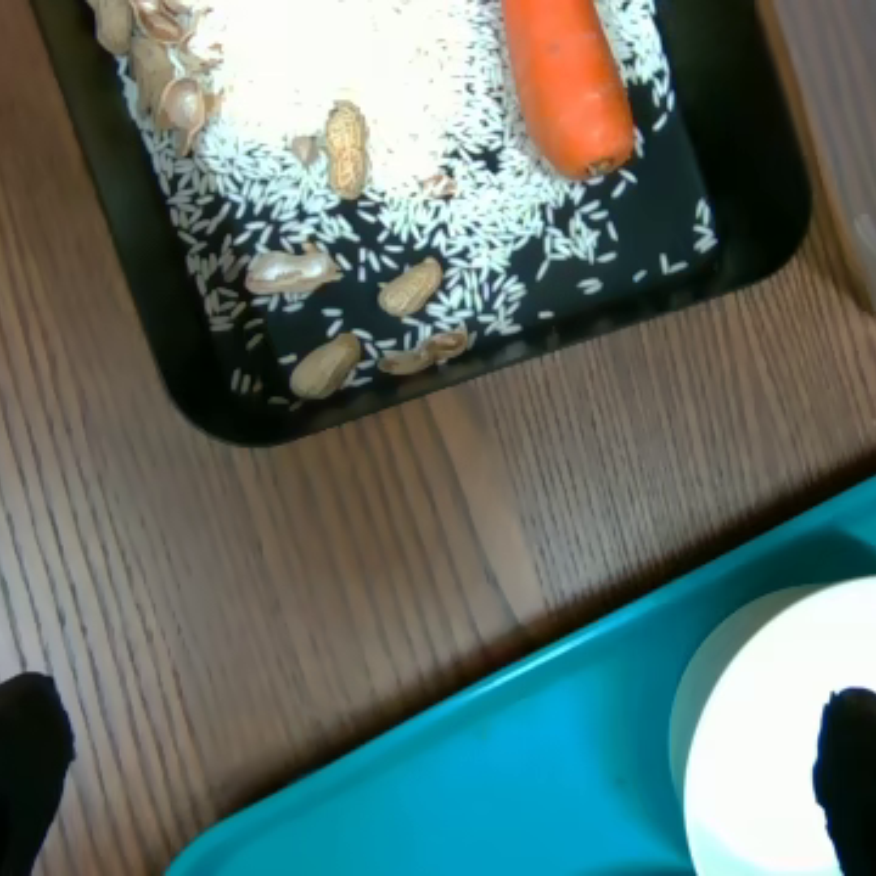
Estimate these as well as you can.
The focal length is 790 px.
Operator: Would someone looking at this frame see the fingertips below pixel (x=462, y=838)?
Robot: No.
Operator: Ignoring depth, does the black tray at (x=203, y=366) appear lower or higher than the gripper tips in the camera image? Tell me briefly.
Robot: In the camera image, the black tray at (x=203, y=366) appears higher than the gripper tips.
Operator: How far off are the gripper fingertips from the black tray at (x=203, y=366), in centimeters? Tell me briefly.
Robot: From the fingertips, the distance to the black tray at (x=203, y=366) comes to 16.9 cm.
